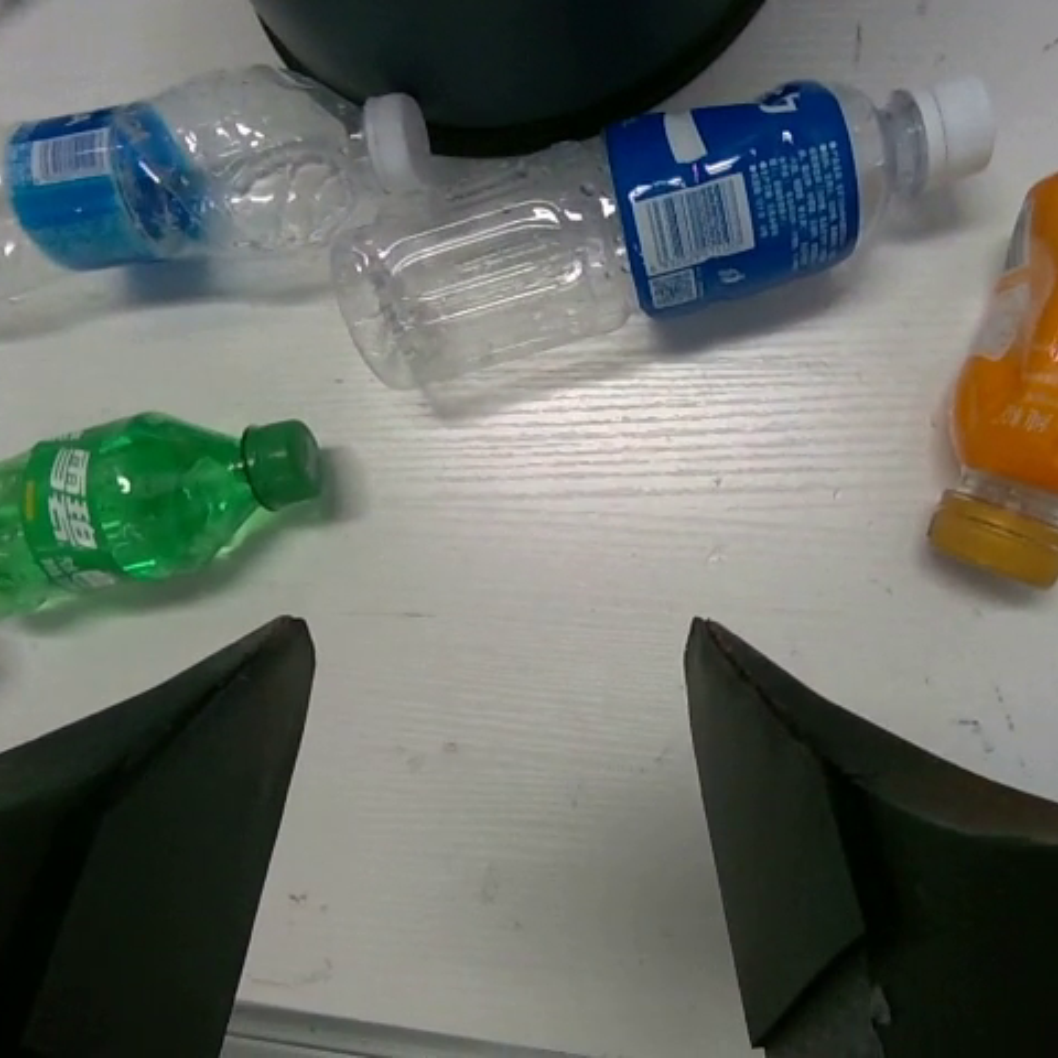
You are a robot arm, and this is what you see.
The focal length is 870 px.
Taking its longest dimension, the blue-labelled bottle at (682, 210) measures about 22.0 cm.
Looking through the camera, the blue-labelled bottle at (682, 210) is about 25.6 cm away.
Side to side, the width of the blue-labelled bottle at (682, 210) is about 5.9 cm.
